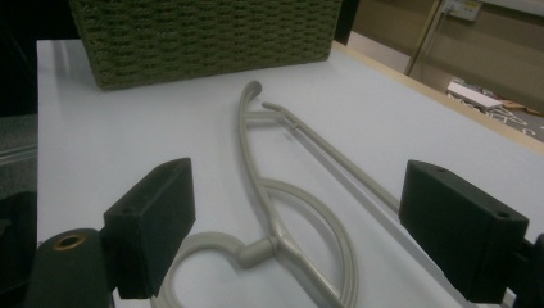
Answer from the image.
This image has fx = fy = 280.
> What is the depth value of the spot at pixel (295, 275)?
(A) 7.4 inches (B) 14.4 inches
A
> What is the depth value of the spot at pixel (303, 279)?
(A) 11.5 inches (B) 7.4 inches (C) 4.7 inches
B
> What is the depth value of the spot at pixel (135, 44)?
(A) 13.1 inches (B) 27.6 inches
A
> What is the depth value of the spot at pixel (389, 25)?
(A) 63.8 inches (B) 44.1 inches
A
